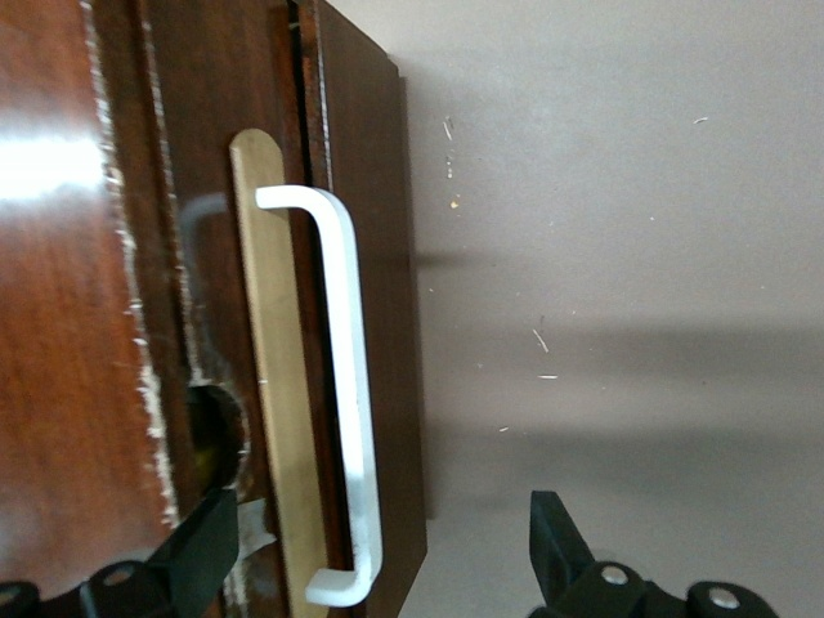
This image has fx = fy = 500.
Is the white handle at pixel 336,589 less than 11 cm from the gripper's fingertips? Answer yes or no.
Yes.
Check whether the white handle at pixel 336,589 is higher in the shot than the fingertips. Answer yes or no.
No.
